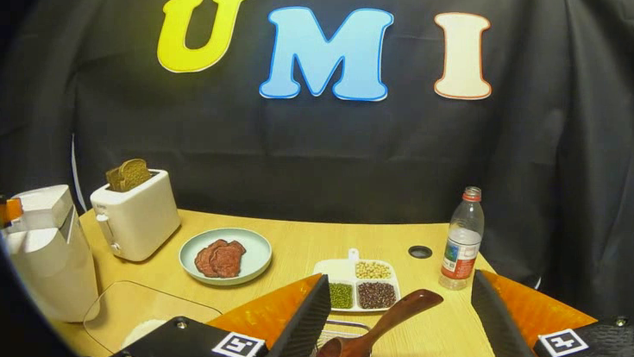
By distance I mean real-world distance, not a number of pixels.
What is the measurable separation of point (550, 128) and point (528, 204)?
259mm

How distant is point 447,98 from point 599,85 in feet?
1.44

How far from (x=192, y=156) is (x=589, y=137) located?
1.12 meters

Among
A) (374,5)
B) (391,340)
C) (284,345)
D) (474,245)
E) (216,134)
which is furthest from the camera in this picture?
(216,134)

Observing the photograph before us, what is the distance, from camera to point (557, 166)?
0.54 m

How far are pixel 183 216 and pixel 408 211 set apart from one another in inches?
26.65

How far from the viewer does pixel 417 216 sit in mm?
763

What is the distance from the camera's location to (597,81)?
1.238 feet

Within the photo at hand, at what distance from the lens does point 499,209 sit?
66.6 centimetres

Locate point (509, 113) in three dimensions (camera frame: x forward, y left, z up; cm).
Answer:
(61.9, -53.2, 21.0)

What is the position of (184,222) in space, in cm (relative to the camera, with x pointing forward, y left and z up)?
(73.7, 39.7, -14.4)

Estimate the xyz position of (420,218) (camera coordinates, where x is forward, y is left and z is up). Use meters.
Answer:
(0.764, -0.299, -0.138)

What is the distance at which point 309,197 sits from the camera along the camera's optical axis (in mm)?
797

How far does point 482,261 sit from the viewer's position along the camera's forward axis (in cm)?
49.7

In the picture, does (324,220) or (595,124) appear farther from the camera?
(324,220)

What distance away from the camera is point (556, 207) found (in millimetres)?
545

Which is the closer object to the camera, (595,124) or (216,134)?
(595,124)

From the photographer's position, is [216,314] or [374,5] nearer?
[216,314]

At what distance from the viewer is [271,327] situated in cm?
9.6

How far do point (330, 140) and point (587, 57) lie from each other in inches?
30.66

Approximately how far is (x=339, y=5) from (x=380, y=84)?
29.3 cm

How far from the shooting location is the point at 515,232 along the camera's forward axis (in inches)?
25.09

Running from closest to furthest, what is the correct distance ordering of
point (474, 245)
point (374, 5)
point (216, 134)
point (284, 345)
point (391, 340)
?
point (284, 345) → point (391, 340) → point (474, 245) → point (374, 5) → point (216, 134)
